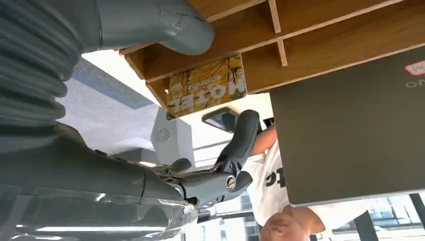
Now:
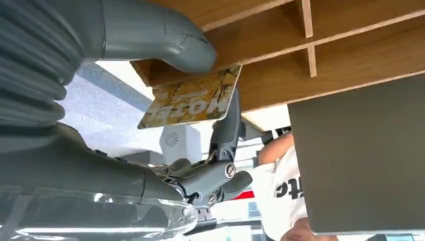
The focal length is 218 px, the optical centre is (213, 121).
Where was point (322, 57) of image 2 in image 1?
[290, 50]
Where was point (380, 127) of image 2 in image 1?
[350, 111]
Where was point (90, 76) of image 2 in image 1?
[77, 74]
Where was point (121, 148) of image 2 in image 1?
[112, 146]
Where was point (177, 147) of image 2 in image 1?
[168, 142]
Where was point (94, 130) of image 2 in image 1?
[84, 129]
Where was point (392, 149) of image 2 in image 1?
[359, 129]
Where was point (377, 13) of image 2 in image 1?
[331, 12]
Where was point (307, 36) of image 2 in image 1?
[277, 31]
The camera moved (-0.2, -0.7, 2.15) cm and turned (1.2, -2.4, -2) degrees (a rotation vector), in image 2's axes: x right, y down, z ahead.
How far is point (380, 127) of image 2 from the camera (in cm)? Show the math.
In image 1: (350, 111)
Lens distortion: small
Corrected for the turn = (350, 111) rotated by (-1.2, 2.4, 2) degrees = (363, 120)
Disparity in x = 363 - 380 = -17 px
Pixels from centre = 363 - 213 = 150 px
Depth = (focal length · move right - pixels from centre · move ahead) / disparity = (218 · (-0.2) - 150 · 2.15) / (-17) = (-43.6 - 322.5) / (-17) = -366.1 / (-17) = 21.5 cm
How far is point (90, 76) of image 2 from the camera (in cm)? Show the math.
In image 1: (77, 74)
Lens distortion: small
Corrected for the turn = (77, 74) rotated by (-1.2, 2.4, 2) degrees = (92, 75)
Disparity in x = 92 - 90 = 2 px, too small to triangulate
Estimated depth ≈ 148.2 cm
